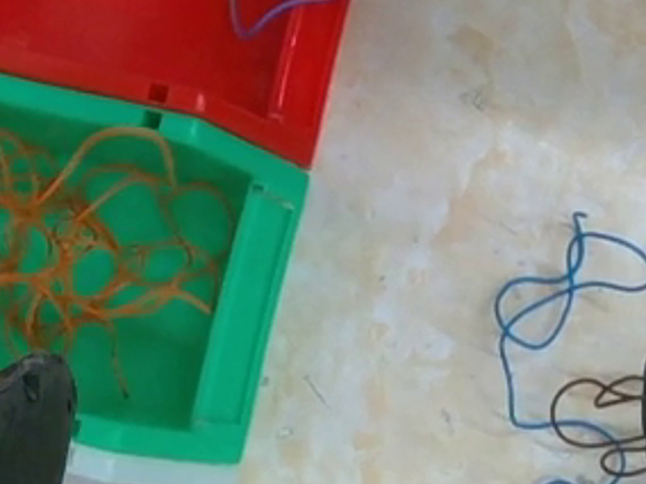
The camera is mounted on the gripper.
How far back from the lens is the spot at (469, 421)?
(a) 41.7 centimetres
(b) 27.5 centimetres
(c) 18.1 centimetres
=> a
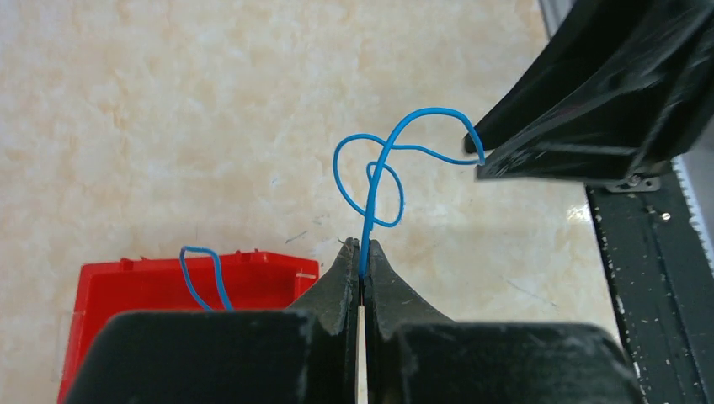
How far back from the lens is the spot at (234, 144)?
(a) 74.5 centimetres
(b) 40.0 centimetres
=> b
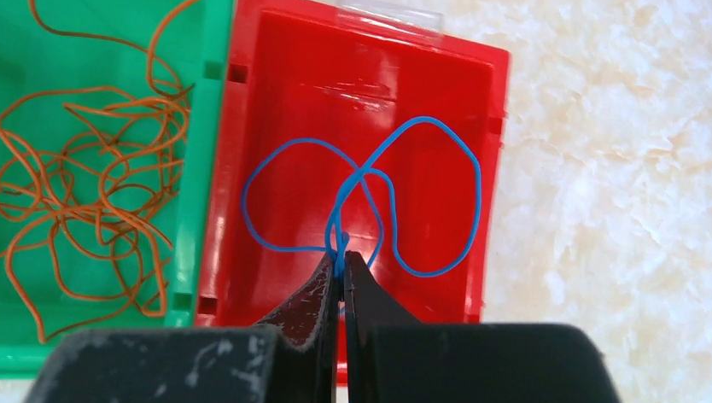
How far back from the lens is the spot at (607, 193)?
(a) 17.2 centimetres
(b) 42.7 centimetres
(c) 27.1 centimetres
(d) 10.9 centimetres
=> c
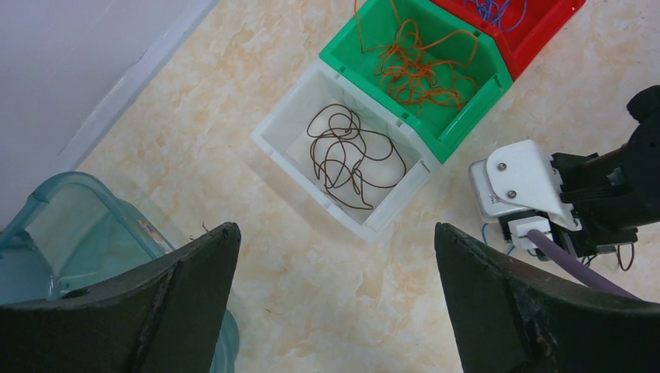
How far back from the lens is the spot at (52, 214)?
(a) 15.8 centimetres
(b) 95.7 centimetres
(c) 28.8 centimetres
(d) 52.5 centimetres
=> d
